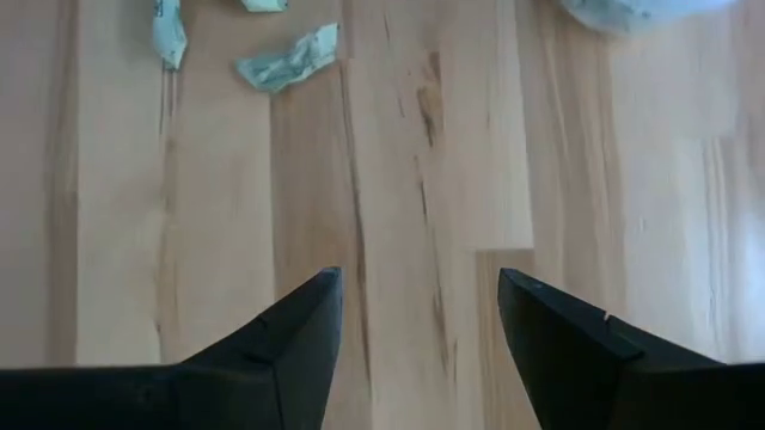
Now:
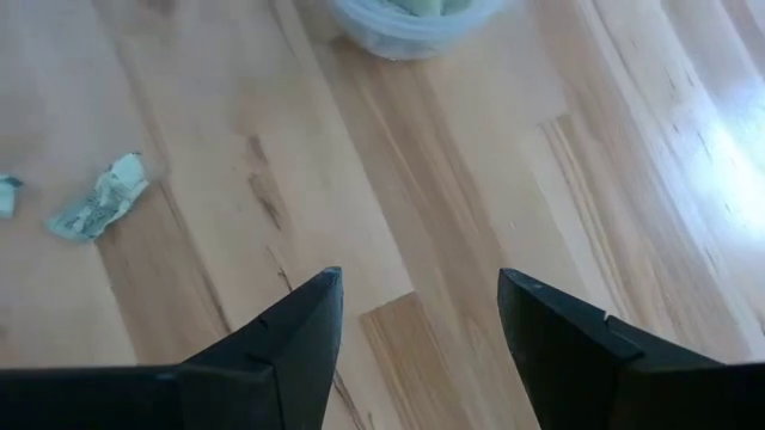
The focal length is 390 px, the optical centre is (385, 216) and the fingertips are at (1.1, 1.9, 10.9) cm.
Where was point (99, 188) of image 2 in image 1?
[299, 45]
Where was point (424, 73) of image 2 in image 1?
[608, 52]
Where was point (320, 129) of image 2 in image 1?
[497, 64]
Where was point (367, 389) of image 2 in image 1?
[461, 319]
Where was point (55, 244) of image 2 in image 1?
[237, 87]
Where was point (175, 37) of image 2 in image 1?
out of view
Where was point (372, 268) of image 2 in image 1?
[502, 213]
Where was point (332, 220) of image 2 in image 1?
[481, 155]
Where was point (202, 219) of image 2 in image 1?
[367, 110]
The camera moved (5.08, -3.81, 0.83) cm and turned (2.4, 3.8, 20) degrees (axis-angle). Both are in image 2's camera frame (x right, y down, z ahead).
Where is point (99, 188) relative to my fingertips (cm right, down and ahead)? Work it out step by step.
Match in image 1: (299, 45)
Lens distortion: small
Corrected for the turn = (299, 45) rotated by (-2.4, -3.8, -20) degrees = (222, 105)
Disparity in x = 222 - 99 = 123 px
Pixels from centre = 222 - 385 = -163 px
Depth = (focal length * move right - pixels from centre * move ahead) / disparity = (390 * 5.08 - (-163) * 0.83) / 123 = (1981.2 - (-135.29)) / 123 = 2116.49 / 123 = 17.2 cm
Right of the camera: about -12.8 cm
Down from the camera: about -1.3 cm
Offset = (right, down, depth) - fingertips = (-12.8, -1.3, 17.2) - (1.1, 1.9, 10.9) = (-13.9, -3.2, 6.3) cm
Between the fingers? no
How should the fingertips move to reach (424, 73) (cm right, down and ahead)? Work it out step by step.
Match in image 1: (608, 52)
Lens distortion: small
Corrected for the turn = (608, 52) rotated by (-2.4, -3.8, -20) degrees = (509, 17)
Disparity in x = 509 - 424 = 85 px
Pixels from centre = 509 - 385 = 124 px
Depth = (focal length * move right - pixels from centre * move ahead) / disparity = (390 * 5.08 - 124 * 0.83) / 85 = (1981.2 - 102.92) / 85 = 1878.28 / 85 = 22.1 cm
Right of the camera = (x - centre x) * depth / focal length = (424 - 385) * 22.1 / 390 = 2.2 cm
Down from the camera = (y - centre y) * depth / focal length = (73 - 216) * 22.1 / 390 = -8.1 cm
Offset = (right, down, depth) - fingertips = (2.2, -8.1, 22.1) - (1.1, 1.9, 10.9) = (1.1, -10.0, 11.2) cm
Between the fingers? no
